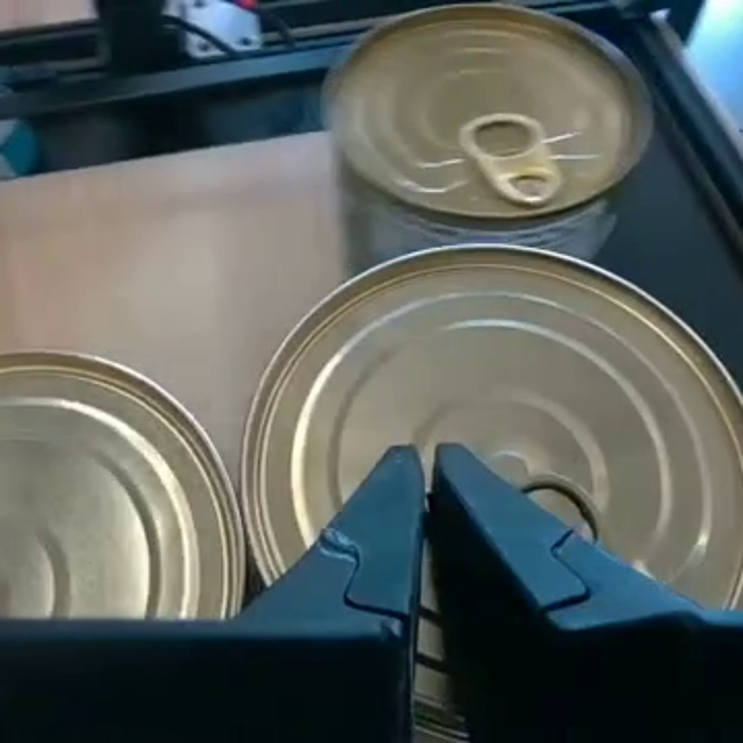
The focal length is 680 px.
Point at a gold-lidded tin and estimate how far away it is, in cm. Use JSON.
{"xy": [488, 104], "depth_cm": 19.6}
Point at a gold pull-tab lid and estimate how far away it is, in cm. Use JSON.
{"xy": [525, 176], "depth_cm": 18.1}
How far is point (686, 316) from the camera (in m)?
0.40
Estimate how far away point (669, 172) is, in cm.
45.6
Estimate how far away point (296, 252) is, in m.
0.25
